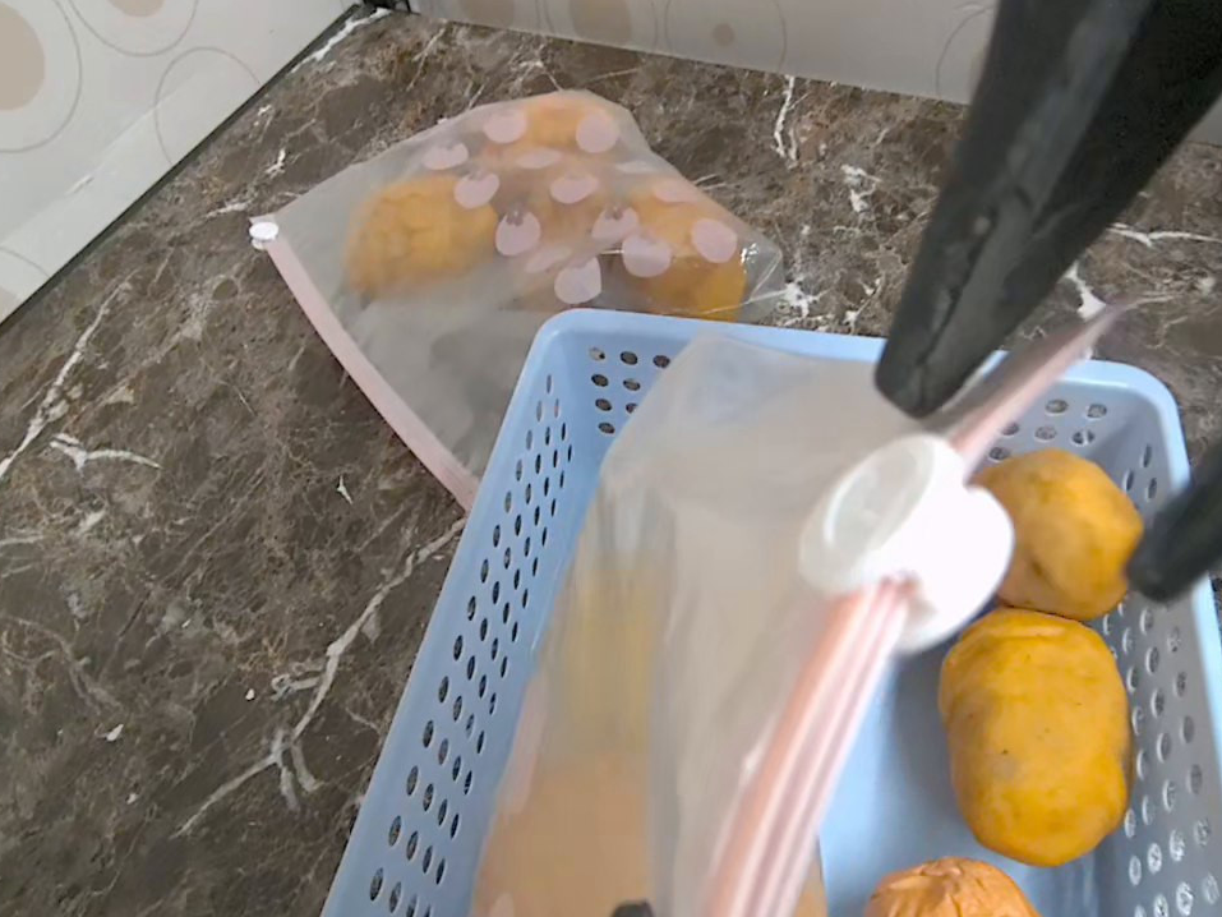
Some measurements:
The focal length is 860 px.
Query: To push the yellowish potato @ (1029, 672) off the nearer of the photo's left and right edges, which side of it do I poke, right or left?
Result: left
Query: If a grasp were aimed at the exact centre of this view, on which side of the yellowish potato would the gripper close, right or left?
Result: left
